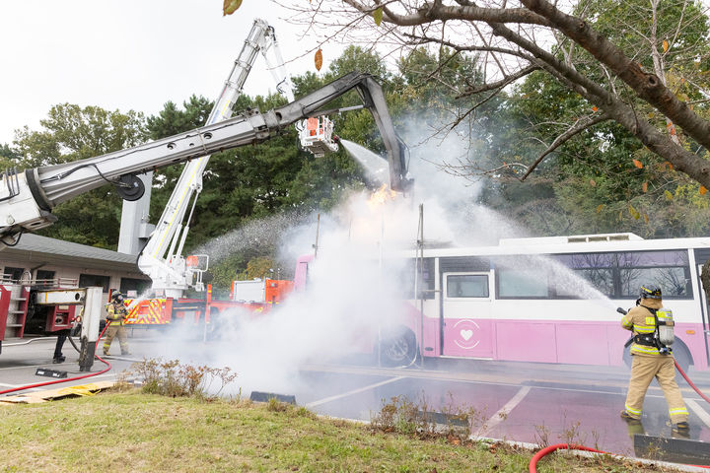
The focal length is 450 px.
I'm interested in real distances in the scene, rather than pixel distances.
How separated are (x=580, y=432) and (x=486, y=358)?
4843 millimetres

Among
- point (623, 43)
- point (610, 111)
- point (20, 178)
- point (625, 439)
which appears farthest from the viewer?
point (20, 178)

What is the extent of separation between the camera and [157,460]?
373 centimetres

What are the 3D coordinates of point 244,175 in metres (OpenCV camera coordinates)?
(-8.01, -4.38, 32.50)

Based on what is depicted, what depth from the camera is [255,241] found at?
99.1 ft

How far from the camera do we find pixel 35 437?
13.9 ft

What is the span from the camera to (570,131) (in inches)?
187

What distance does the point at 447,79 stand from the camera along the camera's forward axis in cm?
664

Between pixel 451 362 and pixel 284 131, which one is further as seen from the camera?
pixel 451 362

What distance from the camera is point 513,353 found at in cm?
1011

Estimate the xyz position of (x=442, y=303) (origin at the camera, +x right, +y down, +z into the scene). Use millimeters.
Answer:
(2163, 1649, 11148)

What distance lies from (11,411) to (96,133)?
132 feet

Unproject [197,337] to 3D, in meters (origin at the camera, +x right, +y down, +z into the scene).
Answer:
(-5.17, 3.32, 14.78)

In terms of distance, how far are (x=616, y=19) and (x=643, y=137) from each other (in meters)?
2.72

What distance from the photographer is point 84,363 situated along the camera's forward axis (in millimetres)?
9180

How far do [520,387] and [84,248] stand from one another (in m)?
22.4

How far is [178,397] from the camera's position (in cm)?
626

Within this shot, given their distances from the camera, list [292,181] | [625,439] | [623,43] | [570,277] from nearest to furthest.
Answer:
[625,439]
[623,43]
[570,277]
[292,181]

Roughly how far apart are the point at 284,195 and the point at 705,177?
30.6 meters

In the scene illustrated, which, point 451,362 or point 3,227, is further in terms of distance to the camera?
point 451,362

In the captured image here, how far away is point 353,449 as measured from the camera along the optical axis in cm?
419

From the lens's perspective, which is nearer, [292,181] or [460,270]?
[460,270]

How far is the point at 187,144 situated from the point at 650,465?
300 inches
